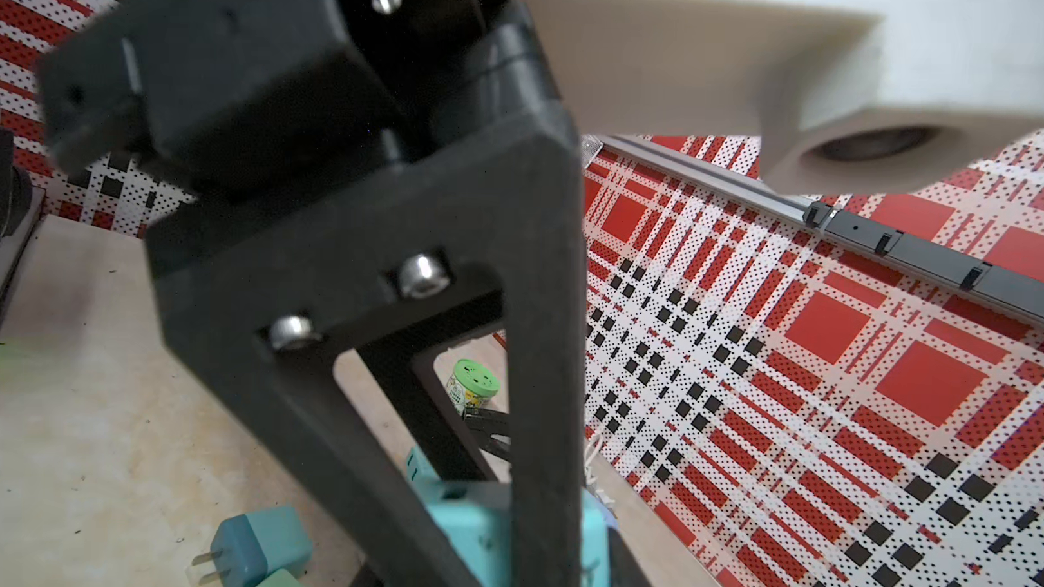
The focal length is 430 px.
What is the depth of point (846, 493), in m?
0.548
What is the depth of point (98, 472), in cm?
27.7
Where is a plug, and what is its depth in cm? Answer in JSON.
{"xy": [261, 542], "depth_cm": 26.6}
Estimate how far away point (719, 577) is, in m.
0.629
